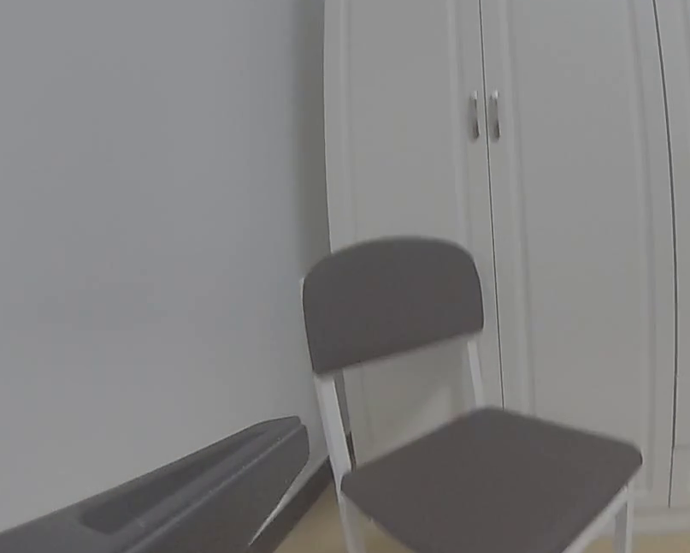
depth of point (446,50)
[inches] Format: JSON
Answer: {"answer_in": 35.5}
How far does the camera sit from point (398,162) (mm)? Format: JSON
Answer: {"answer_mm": 995}
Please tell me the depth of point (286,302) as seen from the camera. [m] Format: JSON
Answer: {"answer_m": 1.323}
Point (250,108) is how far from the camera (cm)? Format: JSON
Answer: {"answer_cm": 115.4}
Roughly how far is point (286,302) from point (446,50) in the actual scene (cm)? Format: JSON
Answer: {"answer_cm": 80.8}
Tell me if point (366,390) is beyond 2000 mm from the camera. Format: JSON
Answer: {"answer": false}
